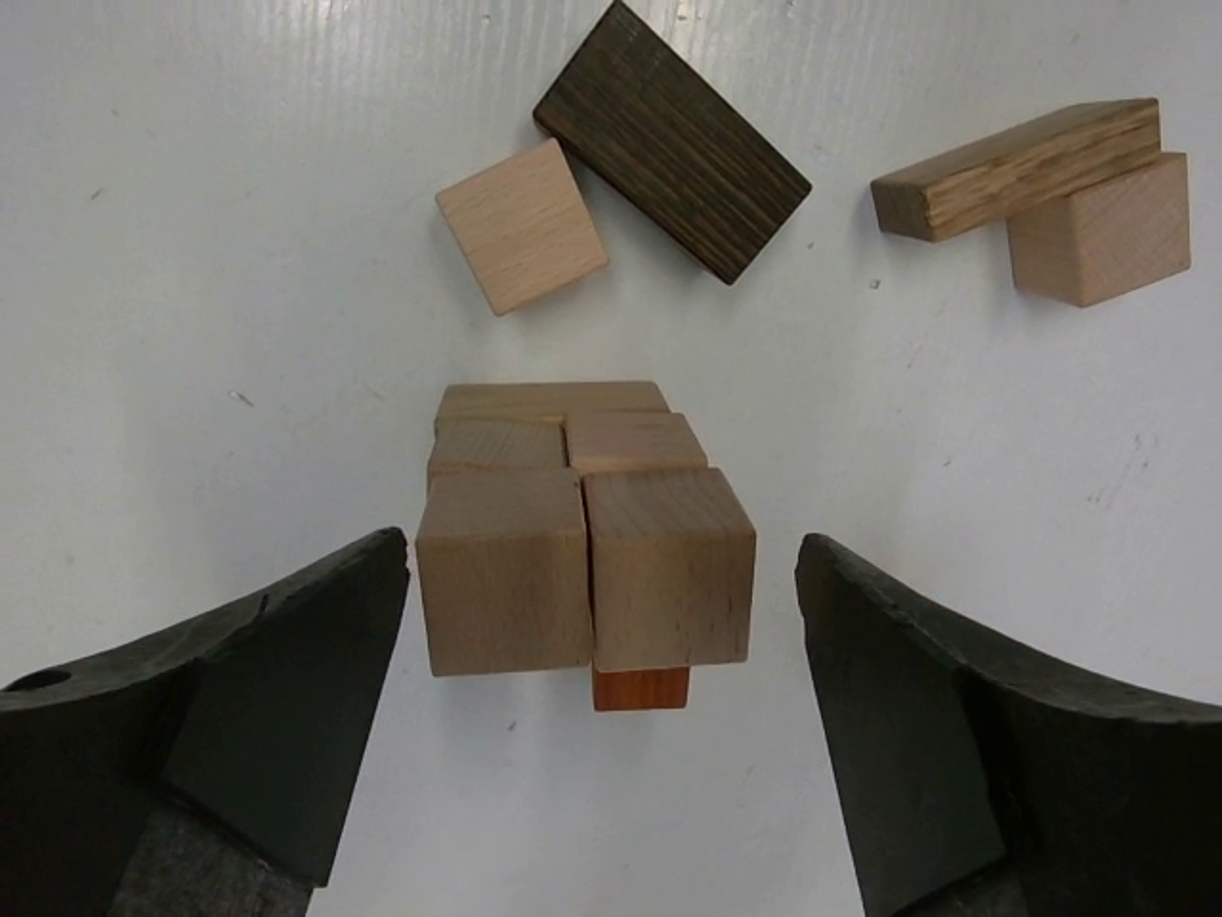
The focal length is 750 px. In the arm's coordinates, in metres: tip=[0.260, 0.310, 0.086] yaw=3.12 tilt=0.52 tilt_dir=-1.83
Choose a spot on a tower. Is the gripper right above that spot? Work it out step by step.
Tower: at (573, 535)
Spot straight below the gripper: (599, 547)
Gap right in the image ≈ -0.005 m
Gap up in the image ≈ 0.010 m
Image right, in the arm's axes = (cos(yaw), sin(yaw)) = (cos(3.12), sin(3.12)) = (-1.000, 0.022)
Image up, in the arm's axes = (-sin(yaw), cos(yaw)) = (-0.022, -1.000)
Move = gap right × image right + gap up × image up = -0.005 × (-1.000, 0.022) + 0.010 × (-0.022, -1.000) = (0.005, -0.010) m
Goal = tip + move = (0.260, 0.310) + (0.005, -0.010) = (0.265, 0.300) m
Length of the move = √(0.005² + (-0.010)²) = 0.011 m
Lined up (within 0.02 m)? 0.011 < 0.02, so yes
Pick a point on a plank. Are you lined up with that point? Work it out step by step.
Plank: at (1022, 169)
Spot straight below the gripper: (599, 547)
Gap right in the image ≈ 0.107 m
Gap up in the image ≈ 0.069 m
Image right, in the arm's axes = (cos(yaw), sin(yaw)) = (cos(3.12), sin(3.12)) = (-1.000, 0.022)
Image up, in the arm's axes = (-sin(yaw), cos(yaw)) = (-0.022, -1.000)
Move = gap right × image right + gap up × image up = 0.107 × (-1.000, 0.022) + 0.069 × (-0.022, -1.000) = (-0.109, -0.067) m
Goal = tip + move = (0.260, 0.310) + (-0.109, -0.067) = (0.151, 0.243) m
Length of the move = √((-0.109)² + (-0.067)²) = 0.128 m
Lined up (within 0.02 m)? 0.128 ≥ 0.02, so no
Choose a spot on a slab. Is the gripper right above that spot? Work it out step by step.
Slab: at (673, 138)
Spot straight below the gripper: (599, 547)
Gap right in the image ≈ 0.021 m
Gap up in the image ≈ 0.075 m
Image right, in the arm's axes = (cos(yaw), sin(yaw)) = (cos(3.12), sin(3.12)) = (-1.000, 0.022)
Image up, in the arm's axes = (-sin(yaw), cos(yaw)) = (-0.022, -1.000)
Move = gap right × image right + gap up × image up = 0.021 × (-1.000, 0.022) + 0.075 × (-0.022, -1.000) = (-0.023, -0.075) m
Goal = tip + move = (0.260, 0.310) + (-0.023, -0.075) = (0.237, 0.235) m
Length of the move = √((-0.023)² + (-0.075)²) = 0.078 m
Lined up (within 0.02 m)? 0.078 ≥ 0.02, so no
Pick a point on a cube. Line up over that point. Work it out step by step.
Cube: at (520, 224)
Spot straight below the gripper: (599, 547)
Gap right in the image ≈ -0.012 m
Gap up in the image ≈ 0.058 m
Image right, in the arm's axes = (cos(yaw), sin(yaw)) = (cos(3.12), sin(3.12)) = (-1.000, 0.022)
Image up, in the arm's axes = (-sin(yaw), cos(yaw)) = (-0.022, -1.000)
Move = gap right × image right + gap up × image up = -0.012 × (-1.000, 0.022) + 0.058 × (-0.022, -1.000) = (0.011, -0.058) m
Goal = tip + move = (0.260, 0.310) + (0.011, -0.058) = (0.271, 0.252) m
Length of the move = √(0.011² + (-0.058)²) = 0.059 m
Lined up already (within 0.02 m)? 0.059 ≥ 0.02, so no
